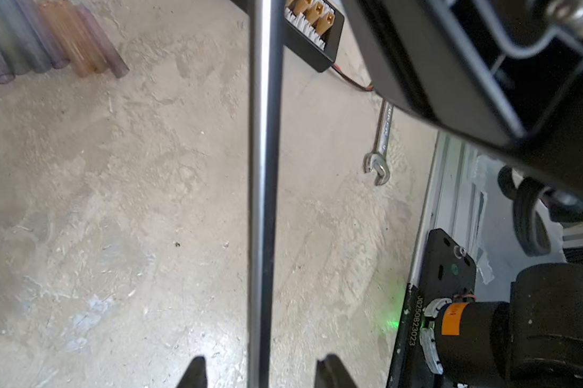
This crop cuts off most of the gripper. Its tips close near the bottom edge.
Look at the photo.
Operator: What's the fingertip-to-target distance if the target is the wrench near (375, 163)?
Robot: approximately 0.291 m
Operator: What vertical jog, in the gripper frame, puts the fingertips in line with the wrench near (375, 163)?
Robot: down by 0.064 m
